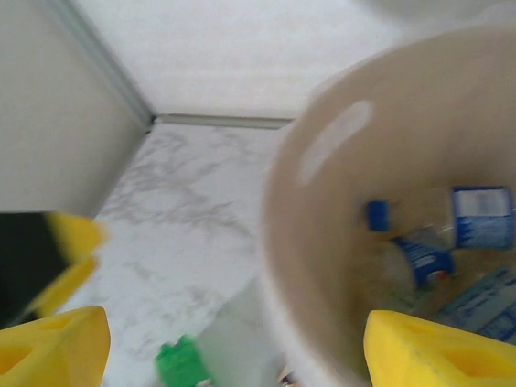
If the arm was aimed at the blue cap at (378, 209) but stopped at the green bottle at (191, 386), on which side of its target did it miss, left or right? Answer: left
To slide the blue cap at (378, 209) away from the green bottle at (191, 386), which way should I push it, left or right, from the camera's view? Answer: right
